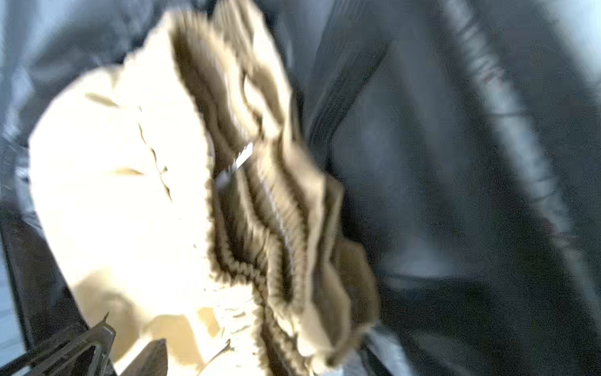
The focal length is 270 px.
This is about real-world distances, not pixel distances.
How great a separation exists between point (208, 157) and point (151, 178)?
0.052m

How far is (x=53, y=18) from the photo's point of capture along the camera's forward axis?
139 mm

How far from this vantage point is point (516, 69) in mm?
128

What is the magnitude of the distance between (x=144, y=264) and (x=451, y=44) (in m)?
0.207

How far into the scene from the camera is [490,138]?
0.134 m

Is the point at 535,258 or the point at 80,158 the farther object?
the point at 80,158

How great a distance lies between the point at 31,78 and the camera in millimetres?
162

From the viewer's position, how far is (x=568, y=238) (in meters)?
0.123

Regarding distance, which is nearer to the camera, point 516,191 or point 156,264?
point 516,191

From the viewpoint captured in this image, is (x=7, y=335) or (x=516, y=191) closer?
(x=516, y=191)

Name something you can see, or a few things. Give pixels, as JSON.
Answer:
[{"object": "ruffled waistband", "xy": [260, 215]}]

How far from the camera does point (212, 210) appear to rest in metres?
0.108

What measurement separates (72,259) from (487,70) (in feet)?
0.916

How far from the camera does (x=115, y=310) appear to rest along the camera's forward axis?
18.8cm

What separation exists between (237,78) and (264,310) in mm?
96

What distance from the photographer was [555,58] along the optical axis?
12.3cm

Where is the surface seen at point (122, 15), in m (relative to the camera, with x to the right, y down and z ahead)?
(-0.106, -0.096, 0.151)

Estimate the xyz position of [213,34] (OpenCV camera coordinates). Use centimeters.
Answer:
(-4.0, -6.5, 12.2)
